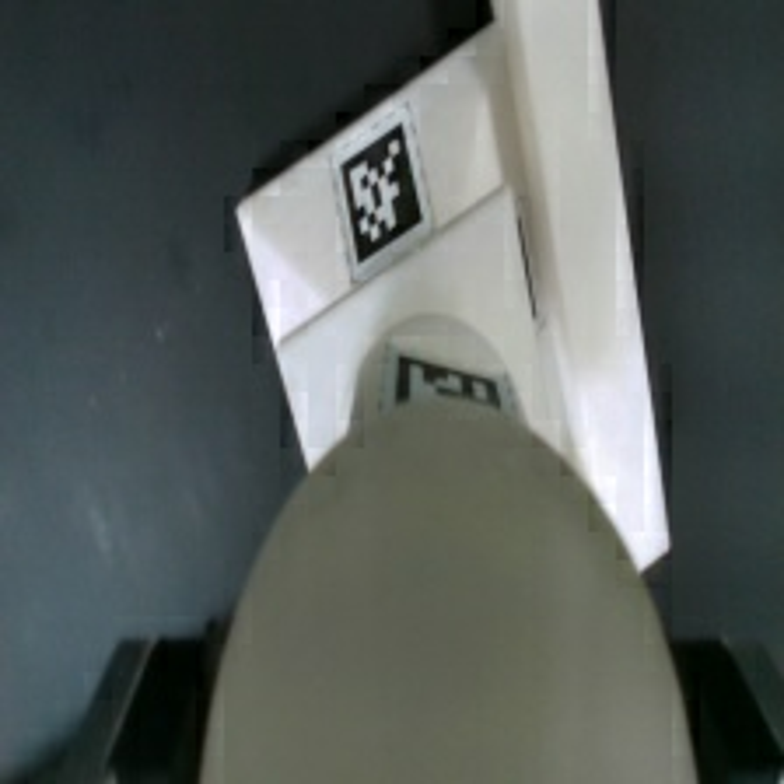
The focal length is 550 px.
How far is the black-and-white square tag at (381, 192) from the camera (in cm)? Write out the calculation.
Physical size: about 2.3 cm
Opposite edges: (341, 200), (420, 185)
Size in pixels = sqrt((420 - 341)^2 + (200 - 185)^2) = 80 px
Depth = focal length * physical size / size in pixels = 550 * 2.3 / 80 = 15.8 cm
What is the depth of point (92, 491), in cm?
19.3
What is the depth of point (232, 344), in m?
0.19
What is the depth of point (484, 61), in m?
0.16
